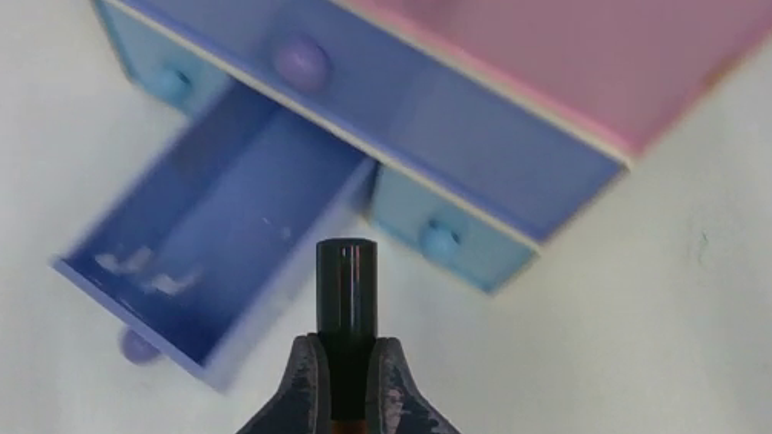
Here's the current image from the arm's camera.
How far is the blue knob @ (441,243) from where the picture was taken? I need it in cm.
30.7
is the small purple knob @ (301,60) thinner than 5 cm across
yes
